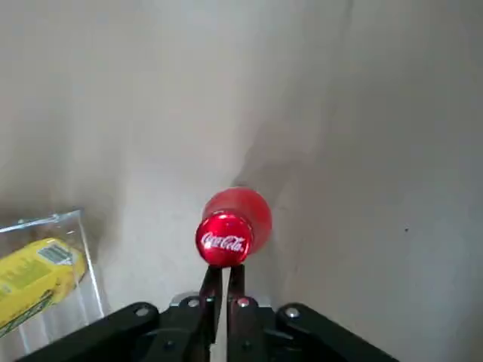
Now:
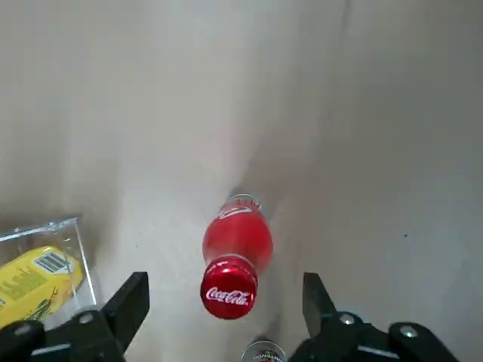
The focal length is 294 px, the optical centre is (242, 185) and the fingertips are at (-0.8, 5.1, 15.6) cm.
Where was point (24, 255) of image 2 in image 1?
[28, 246]
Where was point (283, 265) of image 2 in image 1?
[282, 258]
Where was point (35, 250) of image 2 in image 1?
[39, 242]
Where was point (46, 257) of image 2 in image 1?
[49, 249]
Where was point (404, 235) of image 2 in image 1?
[404, 230]
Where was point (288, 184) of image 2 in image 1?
[288, 177]
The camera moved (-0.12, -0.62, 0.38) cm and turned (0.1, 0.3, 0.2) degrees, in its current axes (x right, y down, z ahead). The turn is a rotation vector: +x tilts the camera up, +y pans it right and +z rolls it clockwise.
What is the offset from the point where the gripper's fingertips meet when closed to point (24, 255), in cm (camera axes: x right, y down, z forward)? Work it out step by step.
In image 1: (28, 246)
Lens distortion: small
With the camera's turn undone = (28, 246) rotated by (-0.1, -0.3, -0.2) degrees = (26, 248)
Shift in y = 248 - 255 = -7 px, too small to triangulate
Estimated depth ≈ 29.2 cm
Right of the camera ≈ -22.0 cm
Down from the camera ≈ 7.1 cm
Offset = (right, down, depth) - fingertips = (-22.0, 7.1, 29.2) - (-0.8, 5.1, 15.6) = (-21.2, 2.0, 13.6) cm
Between the fingers? no
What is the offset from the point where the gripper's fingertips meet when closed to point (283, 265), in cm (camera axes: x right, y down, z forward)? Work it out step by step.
In image 1: (282, 258)
Lens distortion: small
With the camera's turn undone = (282, 258) rotated by (-0.1, -0.3, -0.2) degrees = (281, 258)
Shift in y = 258 - 265 = -7 px, too small to triangulate
Estimated depth ≈ 32.6 cm
Right of the camera = (x - centre x) * depth / focal length = (283 - 242) * 32.6 / 294 = 4.5 cm
Down from the camera = (y - centre y) * depth / focal length = (265 - 185) * 32.6 / 294 = 8.9 cm
Offset = (right, down, depth) - fingertips = (4.5, 8.9, 32.6) - (-0.8, 5.1, 15.6) = (5.3, 3.8, 17.0) cm
Between the fingers? no
